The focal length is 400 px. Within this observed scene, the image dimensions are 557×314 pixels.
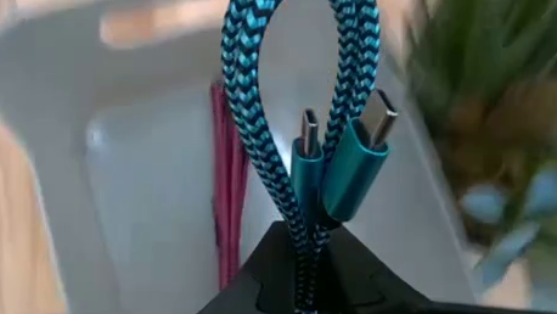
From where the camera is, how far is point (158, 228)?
19.2 centimetres

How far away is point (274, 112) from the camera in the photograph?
211mm

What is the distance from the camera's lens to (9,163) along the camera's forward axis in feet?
0.617

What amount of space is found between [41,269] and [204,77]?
12.7 cm

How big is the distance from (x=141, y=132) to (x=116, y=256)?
0.210 feet

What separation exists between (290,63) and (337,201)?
0.143m

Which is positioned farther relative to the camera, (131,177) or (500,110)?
(131,177)

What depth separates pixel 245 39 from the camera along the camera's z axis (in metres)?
0.070

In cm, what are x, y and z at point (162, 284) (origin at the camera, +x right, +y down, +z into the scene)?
(-5.7, 6.2, 18.7)

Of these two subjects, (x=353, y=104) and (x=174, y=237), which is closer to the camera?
(x=353, y=104)

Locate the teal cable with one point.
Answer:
[308, 174]

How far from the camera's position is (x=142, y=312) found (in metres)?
0.183

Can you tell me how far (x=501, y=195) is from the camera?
0.143 m

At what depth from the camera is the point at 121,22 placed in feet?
0.695

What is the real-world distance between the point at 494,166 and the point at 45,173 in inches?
7.73

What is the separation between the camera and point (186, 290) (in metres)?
0.188

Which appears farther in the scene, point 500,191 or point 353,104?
point 500,191

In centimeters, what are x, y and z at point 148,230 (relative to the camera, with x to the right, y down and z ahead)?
(-6.5, 3.7, 19.1)
